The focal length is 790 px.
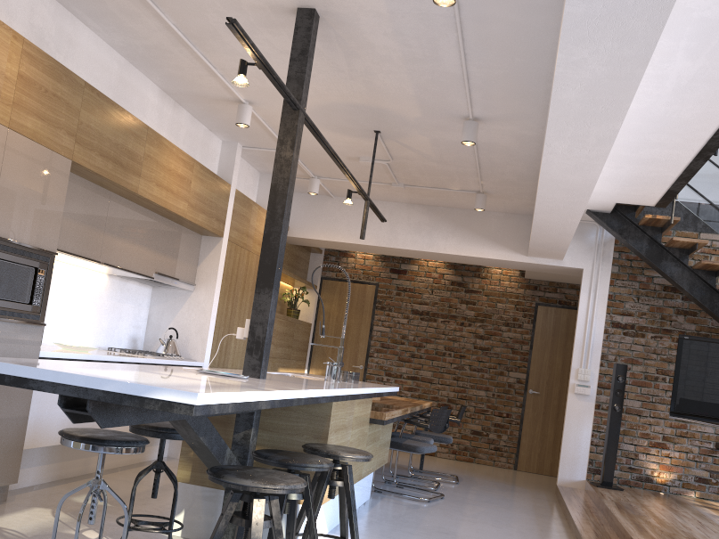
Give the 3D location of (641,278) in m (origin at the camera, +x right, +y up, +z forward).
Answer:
(2.91, -0.09, 8.19)

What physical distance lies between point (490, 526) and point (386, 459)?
0.99 m

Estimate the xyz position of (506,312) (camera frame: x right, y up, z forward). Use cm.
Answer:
(188, -55, 1012)

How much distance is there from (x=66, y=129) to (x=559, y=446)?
7.32 meters

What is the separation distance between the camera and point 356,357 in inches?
409

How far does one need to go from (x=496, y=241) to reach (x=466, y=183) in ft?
4.11

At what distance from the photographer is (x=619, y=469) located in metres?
7.96

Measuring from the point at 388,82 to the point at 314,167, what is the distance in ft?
8.70

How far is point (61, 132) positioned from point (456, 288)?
259 inches

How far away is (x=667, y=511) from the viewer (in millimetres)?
6483

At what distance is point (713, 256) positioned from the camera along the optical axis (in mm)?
8093

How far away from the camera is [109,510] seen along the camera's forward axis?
4.52 meters

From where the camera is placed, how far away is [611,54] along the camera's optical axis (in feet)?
10.6

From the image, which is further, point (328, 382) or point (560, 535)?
point (560, 535)

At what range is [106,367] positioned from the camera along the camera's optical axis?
297cm

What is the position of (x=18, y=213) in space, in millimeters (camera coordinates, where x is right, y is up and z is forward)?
(-1811, 297, 4177)

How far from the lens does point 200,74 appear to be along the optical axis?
18.0ft

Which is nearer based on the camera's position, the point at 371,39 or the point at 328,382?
the point at 371,39

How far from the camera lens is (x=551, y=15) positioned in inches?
155

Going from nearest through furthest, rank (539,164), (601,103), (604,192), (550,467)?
1. (601,103)
2. (539,164)
3. (604,192)
4. (550,467)

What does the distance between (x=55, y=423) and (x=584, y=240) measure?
567 cm

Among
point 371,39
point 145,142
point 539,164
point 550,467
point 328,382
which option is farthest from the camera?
point 550,467
